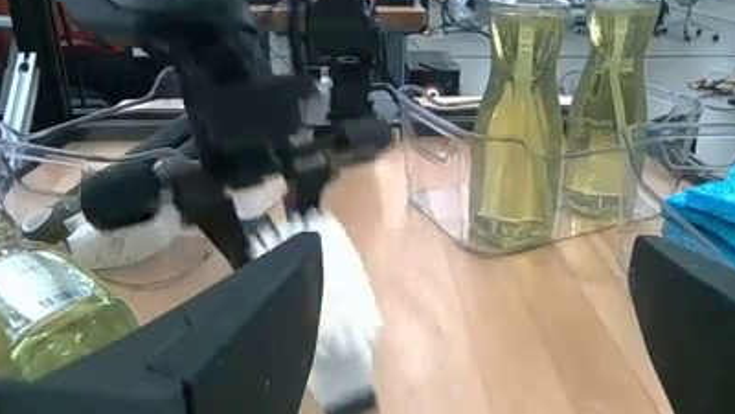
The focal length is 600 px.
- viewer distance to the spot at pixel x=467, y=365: 38.1 cm
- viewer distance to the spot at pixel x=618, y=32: 48.1 cm
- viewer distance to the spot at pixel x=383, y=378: 37.3 cm
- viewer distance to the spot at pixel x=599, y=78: 49.7 cm
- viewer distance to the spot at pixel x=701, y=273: 8.3 cm
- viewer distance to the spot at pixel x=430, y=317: 42.9 cm
